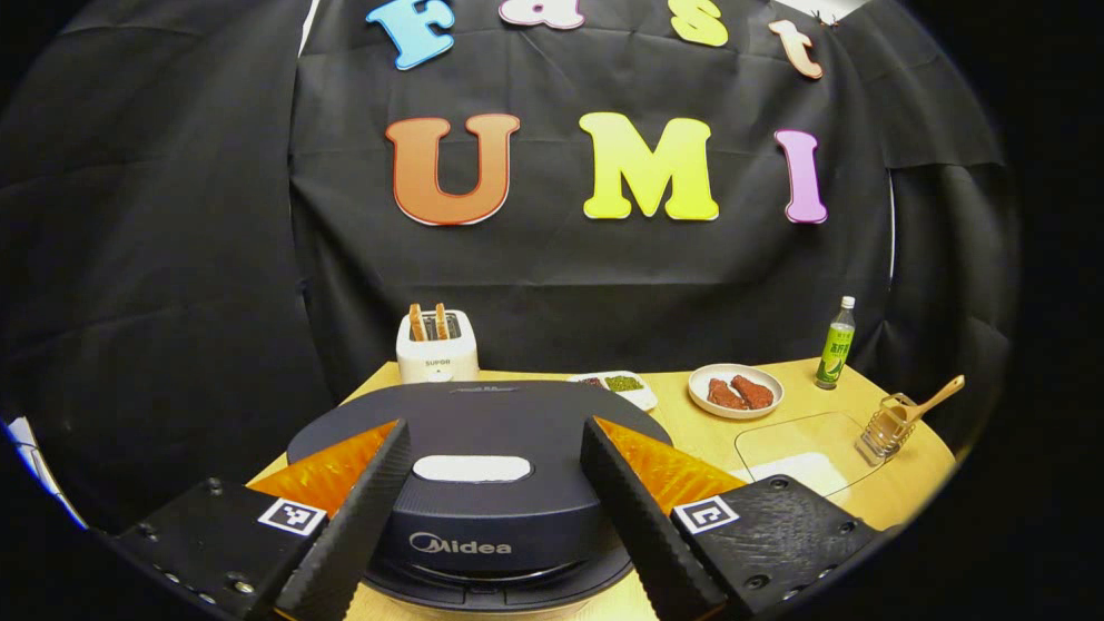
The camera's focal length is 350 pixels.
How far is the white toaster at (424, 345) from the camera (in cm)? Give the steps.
True size ~ 11.9 cm
Edge pixels: (396, 347), (475, 344)
Apparent size = sqrt((475 - 396)**2 + (347 - 344)**2) = 79 px
Depth = focal length * true size / apparent size = 350 * 11.9 / 79 = 52.7 cm
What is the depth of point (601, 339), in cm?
85.4
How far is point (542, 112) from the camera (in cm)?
76.6
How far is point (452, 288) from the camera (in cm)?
83.6
